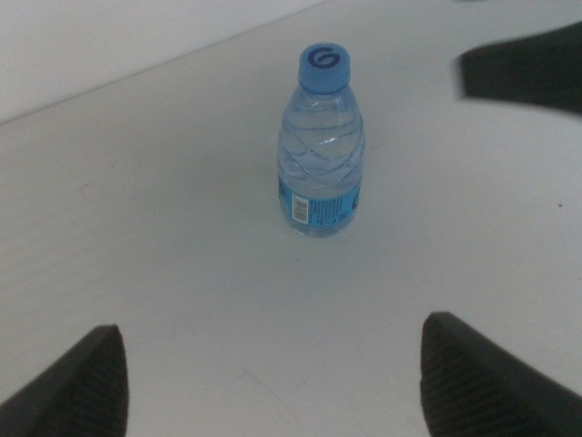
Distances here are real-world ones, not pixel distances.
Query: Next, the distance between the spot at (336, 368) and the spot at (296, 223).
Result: Approximately 0.119 m
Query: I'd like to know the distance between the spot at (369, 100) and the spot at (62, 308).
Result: Approximately 0.343 m
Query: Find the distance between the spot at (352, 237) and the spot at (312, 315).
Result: Approximately 0.078 m
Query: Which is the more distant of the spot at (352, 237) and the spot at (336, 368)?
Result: The spot at (352, 237)
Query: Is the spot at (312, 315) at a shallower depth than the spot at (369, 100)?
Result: Yes
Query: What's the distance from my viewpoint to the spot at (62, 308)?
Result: Approximately 0.424 m
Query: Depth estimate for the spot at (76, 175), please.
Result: Approximately 0.506 m
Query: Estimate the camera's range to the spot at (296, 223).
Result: Approximately 0.447 m
